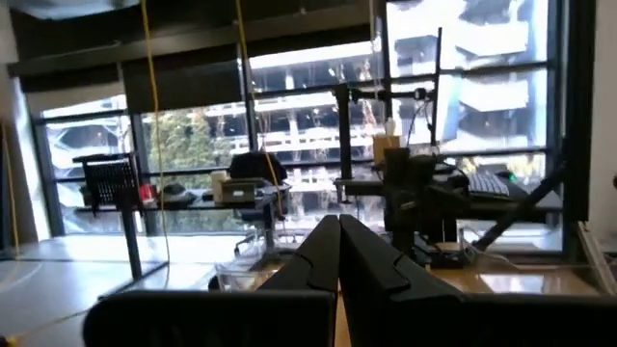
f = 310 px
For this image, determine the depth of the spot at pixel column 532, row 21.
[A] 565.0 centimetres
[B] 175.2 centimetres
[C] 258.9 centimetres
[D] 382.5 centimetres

[C] 258.9 centimetres

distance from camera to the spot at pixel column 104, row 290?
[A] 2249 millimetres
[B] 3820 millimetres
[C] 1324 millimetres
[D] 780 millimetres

[A] 2249 millimetres

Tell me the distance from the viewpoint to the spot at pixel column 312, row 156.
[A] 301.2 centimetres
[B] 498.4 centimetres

[A] 301.2 centimetres

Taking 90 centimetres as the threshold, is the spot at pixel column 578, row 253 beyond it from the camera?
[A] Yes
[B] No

[B] No

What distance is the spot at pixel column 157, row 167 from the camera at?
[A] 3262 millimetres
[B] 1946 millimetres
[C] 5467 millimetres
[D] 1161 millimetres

[A] 3262 millimetres

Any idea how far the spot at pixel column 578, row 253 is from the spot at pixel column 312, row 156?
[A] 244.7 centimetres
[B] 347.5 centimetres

[A] 244.7 centimetres

